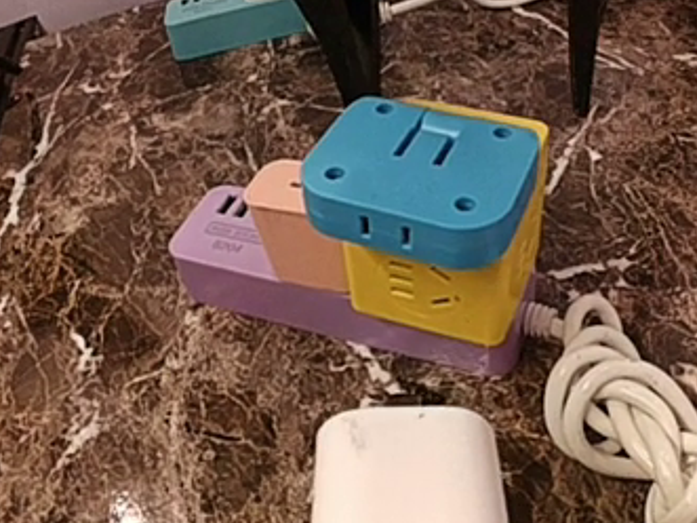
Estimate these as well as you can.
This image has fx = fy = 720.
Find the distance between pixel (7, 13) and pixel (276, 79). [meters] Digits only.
0.346
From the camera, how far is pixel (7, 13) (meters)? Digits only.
0.620
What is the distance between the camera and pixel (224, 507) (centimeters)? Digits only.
26.0
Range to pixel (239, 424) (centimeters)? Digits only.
28.4
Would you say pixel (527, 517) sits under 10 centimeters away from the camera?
no
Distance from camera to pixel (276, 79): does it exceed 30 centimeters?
yes
